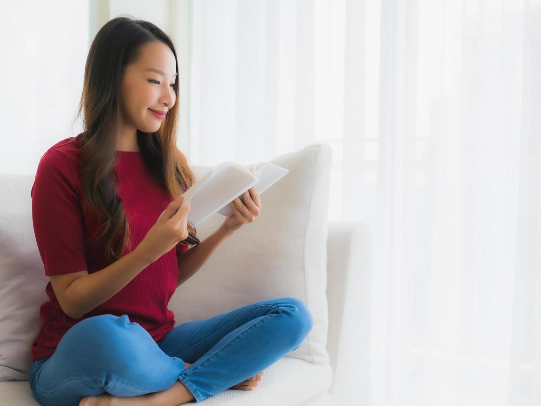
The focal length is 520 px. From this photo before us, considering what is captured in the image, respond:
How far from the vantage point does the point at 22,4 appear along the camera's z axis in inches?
81.8

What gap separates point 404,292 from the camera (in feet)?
6.21

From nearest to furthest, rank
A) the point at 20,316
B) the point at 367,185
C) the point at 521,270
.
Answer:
the point at 20,316, the point at 521,270, the point at 367,185

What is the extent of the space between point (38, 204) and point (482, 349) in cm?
144

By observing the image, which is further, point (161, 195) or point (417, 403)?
point (417, 403)

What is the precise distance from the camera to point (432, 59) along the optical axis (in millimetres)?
1861

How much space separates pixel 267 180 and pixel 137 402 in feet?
1.81

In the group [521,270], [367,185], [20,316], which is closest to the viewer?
[20,316]

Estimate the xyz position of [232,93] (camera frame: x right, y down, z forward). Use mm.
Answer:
(-176, -512, 2467)

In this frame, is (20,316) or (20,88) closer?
(20,316)

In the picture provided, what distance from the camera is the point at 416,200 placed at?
1.89m

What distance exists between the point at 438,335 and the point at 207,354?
3.42ft

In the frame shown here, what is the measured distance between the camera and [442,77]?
1.84 meters

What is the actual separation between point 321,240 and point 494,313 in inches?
28.2

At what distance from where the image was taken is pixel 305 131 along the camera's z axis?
2.19 metres

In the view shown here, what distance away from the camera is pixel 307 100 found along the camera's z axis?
7.18 ft

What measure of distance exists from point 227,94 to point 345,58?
647 millimetres

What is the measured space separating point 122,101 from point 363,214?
3.47ft

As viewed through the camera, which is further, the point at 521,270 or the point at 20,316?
the point at 521,270

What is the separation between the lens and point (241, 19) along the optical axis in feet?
7.85

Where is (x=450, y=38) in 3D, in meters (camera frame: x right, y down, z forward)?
(0.63, -0.57, 1.82)

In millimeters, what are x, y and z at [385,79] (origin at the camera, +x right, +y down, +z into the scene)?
(432, -461, 1962)

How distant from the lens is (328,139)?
7.10 ft
